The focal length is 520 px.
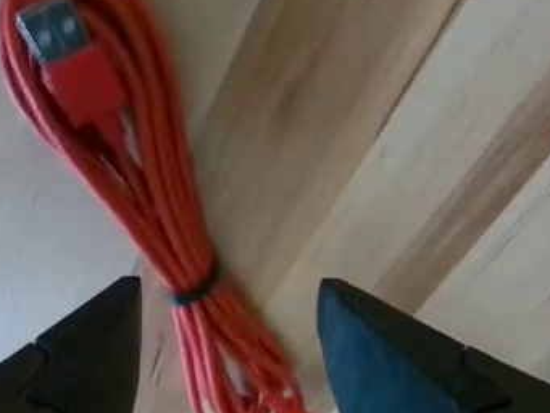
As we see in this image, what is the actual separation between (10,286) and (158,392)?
6.5cm

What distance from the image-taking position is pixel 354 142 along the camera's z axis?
0.146 metres

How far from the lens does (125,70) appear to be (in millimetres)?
118

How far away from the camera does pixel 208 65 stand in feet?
0.433

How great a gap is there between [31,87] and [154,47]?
30mm

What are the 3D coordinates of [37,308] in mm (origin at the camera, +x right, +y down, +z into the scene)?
(-78, 34, 161)

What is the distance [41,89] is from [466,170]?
113mm

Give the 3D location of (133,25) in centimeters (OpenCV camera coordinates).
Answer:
(-3.3, -4.2, 11.7)

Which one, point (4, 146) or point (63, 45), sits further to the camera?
point (4, 146)

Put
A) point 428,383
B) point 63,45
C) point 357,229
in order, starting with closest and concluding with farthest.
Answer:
1. point 428,383
2. point 63,45
3. point 357,229

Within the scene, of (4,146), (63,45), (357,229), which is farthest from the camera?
(357,229)

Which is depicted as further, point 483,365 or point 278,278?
point 278,278

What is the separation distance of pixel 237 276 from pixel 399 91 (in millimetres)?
70

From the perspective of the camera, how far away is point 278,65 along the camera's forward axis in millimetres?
134

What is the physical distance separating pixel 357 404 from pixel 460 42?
0.092 metres

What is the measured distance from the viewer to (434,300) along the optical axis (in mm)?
173

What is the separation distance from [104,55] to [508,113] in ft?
0.339

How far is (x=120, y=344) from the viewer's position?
81 millimetres

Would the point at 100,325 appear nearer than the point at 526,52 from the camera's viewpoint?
Yes

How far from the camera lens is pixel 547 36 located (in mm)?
138

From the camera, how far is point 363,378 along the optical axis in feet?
0.283

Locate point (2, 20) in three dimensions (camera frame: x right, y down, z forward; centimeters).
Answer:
(-6.2, -4.3, 11.1)

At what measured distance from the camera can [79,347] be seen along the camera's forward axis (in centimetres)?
7.0
